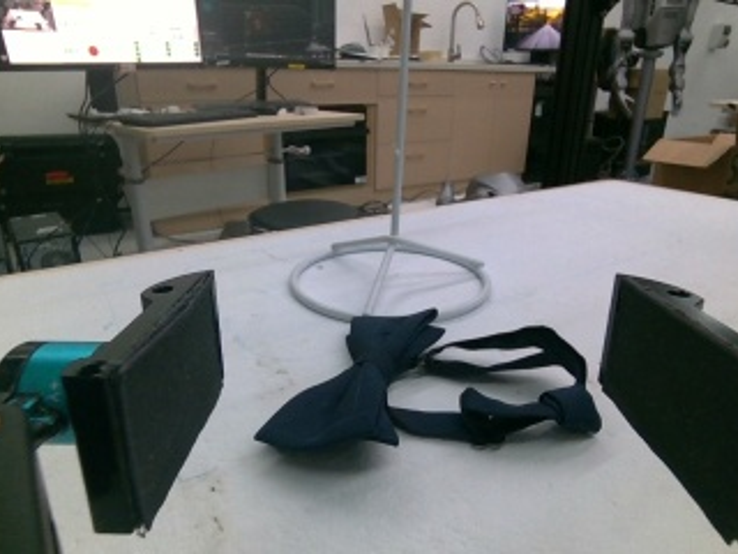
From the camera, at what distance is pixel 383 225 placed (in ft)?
1.60

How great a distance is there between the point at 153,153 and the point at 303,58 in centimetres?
102.6

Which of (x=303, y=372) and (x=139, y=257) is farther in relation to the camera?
(x=139, y=257)

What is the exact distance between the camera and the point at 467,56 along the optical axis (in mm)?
3419

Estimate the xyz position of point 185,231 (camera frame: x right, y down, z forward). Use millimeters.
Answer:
(-941, -230, 2553)

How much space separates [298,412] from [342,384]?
24 mm

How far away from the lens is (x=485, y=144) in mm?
3450

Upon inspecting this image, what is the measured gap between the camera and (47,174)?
91.22 inches

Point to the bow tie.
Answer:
[416,384]

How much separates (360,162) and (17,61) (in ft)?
6.15

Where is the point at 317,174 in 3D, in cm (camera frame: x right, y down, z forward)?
(-29.6, -58.2, 283.9)

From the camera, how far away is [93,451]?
0.07 metres

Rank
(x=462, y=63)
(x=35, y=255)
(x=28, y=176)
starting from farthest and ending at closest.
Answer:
(x=462, y=63) > (x=28, y=176) > (x=35, y=255)

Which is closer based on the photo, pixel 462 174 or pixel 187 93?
pixel 187 93

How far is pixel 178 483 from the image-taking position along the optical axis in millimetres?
176

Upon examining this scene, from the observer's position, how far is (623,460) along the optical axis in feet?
0.62

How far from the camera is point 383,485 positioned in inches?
6.97

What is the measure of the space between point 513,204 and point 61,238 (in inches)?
54.66
